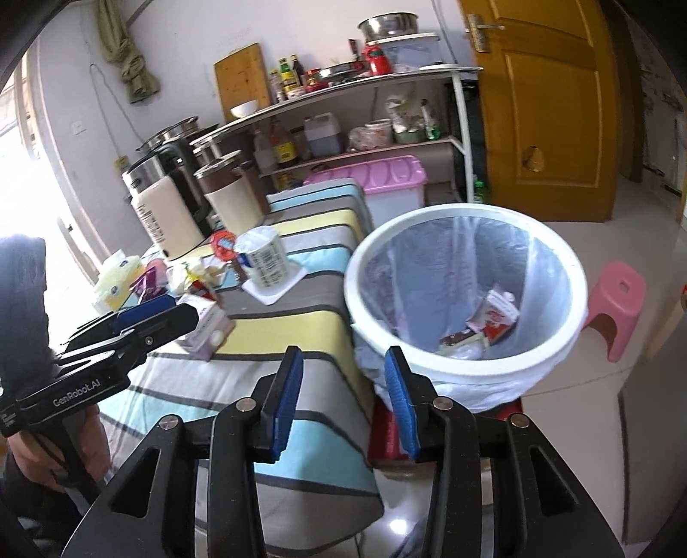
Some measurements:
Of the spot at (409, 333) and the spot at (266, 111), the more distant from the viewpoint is the spot at (266, 111).
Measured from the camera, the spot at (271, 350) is 22.5 centimeters away.
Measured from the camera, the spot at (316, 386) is 18.8 centimeters away.
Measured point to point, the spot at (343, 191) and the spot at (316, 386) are 36.2 centimeters apart.
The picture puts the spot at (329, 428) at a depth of 16.9 centimeters.
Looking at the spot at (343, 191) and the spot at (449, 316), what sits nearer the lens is the spot at (449, 316).
